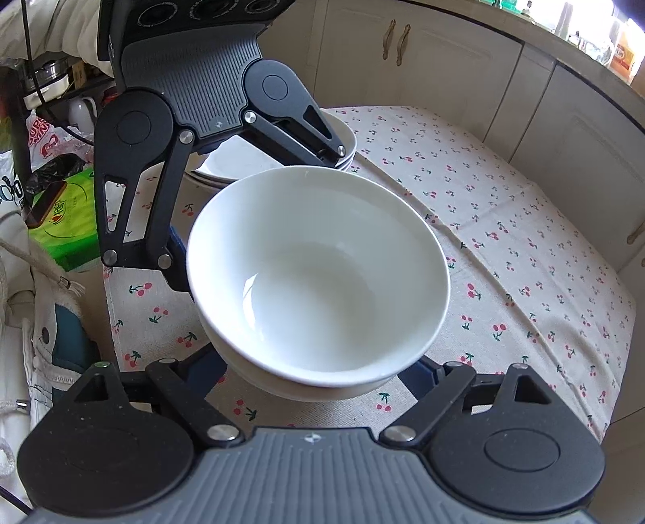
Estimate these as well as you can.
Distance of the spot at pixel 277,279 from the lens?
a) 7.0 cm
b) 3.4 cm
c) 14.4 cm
c)
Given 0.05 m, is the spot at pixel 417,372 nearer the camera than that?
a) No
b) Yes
a)
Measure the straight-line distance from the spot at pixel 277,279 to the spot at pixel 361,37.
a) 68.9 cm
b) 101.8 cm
b)
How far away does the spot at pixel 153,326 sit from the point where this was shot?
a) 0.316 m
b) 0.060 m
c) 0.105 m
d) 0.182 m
d)
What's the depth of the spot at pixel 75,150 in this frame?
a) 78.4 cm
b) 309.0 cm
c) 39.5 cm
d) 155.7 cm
a)
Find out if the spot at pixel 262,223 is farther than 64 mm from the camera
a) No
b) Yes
b)
